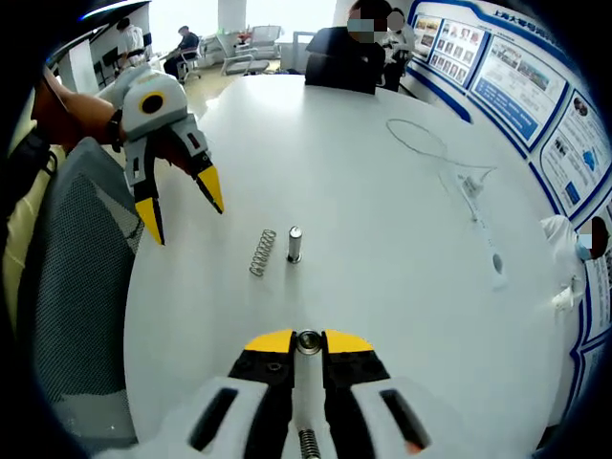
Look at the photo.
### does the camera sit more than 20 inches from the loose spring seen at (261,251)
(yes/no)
No.

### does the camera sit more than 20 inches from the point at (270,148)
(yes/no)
No.

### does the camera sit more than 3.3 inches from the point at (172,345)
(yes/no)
Yes.

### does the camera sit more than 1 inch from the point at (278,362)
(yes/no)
Yes.

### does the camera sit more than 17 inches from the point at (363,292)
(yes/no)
No.

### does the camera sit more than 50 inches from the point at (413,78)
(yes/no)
Yes.

